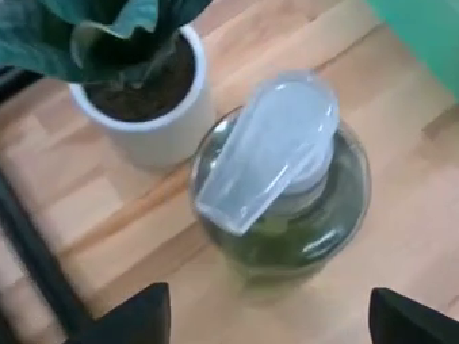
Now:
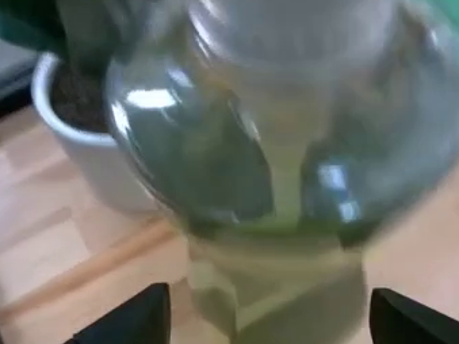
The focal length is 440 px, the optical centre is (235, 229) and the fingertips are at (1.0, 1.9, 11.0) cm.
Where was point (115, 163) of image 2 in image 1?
[141, 140]
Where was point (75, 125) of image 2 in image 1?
[111, 115]
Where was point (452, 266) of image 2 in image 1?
[400, 203]
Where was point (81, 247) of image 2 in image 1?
[116, 199]
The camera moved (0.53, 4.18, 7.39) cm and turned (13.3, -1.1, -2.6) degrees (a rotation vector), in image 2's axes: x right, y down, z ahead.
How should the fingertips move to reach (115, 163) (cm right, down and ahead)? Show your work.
In image 1: (141, 140)
Lens distortion: small
Without the rotation = (141, 140) rotated by (-13.3, 1.1, 2.6) degrees = (153, 240)
Parallax in y = 240 - 163 = 77 px
Pixels from centre = 240 - 229 = 11 px
Depth = (focal length · move down - pixels from centre · move ahead) / parallax = (440 · 4.18 - 11 · 7.39) / 77 = (1839.2 - 81.29) / 77 = 1757.91 / 77 = 22.8 cm
Right of the camera = (x - centre x) · depth / focal length = (115 - 235) · 22.8 / 440 = -6.2 cm
Down from the camera = (y - centre y) · depth / focal length = (163 - 229) · 22.8 / 440 = -3.4 cm
Offset = (right, down, depth) - fingertips = (-6.2, -3.4, 22.8) - (1.0, 1.9, 11.0) = (-7.2, -5.3, 11.8) cm
Between the fingers? no
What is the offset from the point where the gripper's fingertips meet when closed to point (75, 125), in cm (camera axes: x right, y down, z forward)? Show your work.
In image 1: (111, 115)
Lens distortion: small
Without the rotation = (111, 115) rotated by (-13.3, 1.1, 2.6) degrees = (127, 215)
Parallax in y = 215 - 125 = 90 px
Pixels from centre = 215 - 229 = -14 px
Depth = (focal length · move down - pixels from centre · move ahead) / parallax = (440 · 4.18 - (-14) · 7.39) / 90 = (1839.2 - (-103.46)) / 90 = 1942.66 / 90 = 21.6 cm
Right of the camera = (x - centre x) · depth / focal length = (75 - 235) · 21.6 / 440 = -7.9 cm
Down from the camera = (y - centre y) · depth / focal length = (125 - 229) · 21.6 / 440 = -5.1 cm
Offset = (right, down, depth) - fingertips = (-7.9, -5.1, 21.6) - (1.0, 1.9, 11.0) = (-8.9, -7.0, 10.6) cm
Between the fingers? no
